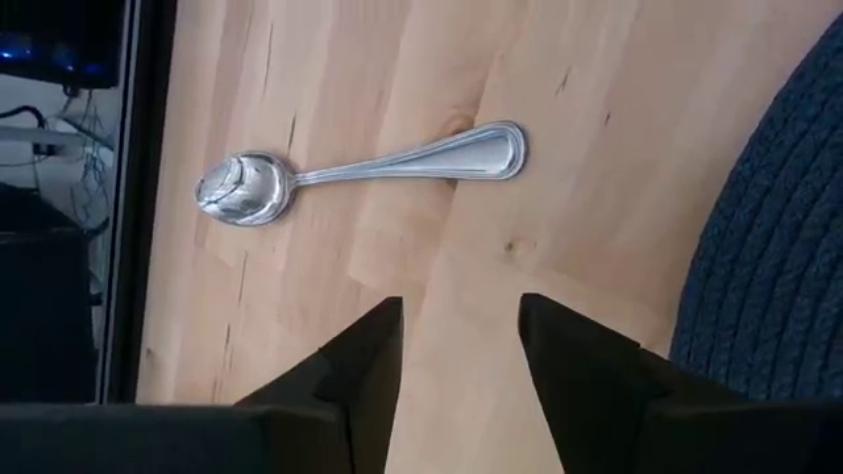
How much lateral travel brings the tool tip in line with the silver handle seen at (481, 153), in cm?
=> right 1.1 cm
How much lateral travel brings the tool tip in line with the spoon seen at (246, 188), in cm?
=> left 9.9 cm
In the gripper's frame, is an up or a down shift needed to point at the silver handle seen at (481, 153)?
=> up
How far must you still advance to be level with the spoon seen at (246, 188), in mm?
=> about 111 mm
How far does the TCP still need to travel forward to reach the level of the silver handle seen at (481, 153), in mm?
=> about 67 mm
